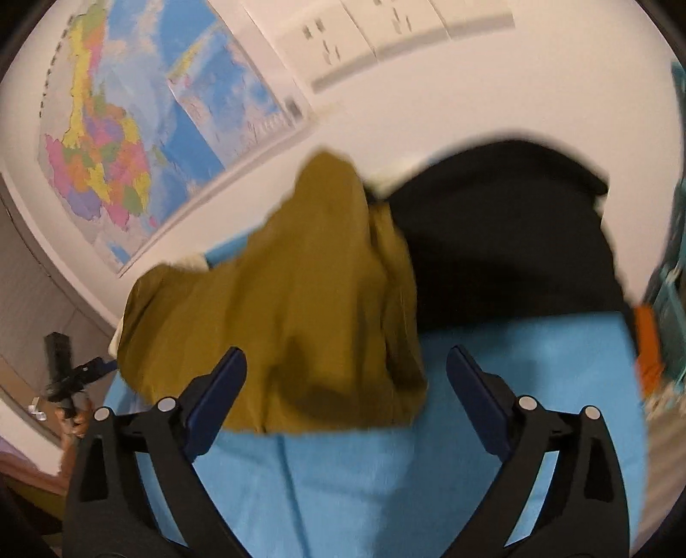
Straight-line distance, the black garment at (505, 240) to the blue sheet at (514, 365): nine centimetres.
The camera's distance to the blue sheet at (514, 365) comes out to thirteen centimetres.
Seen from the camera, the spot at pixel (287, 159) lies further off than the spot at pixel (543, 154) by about fourteen centimetres.
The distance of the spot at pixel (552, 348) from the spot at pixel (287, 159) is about thirty-six centimetres.
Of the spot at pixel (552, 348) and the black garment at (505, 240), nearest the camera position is the spot at pixel (552, 348).
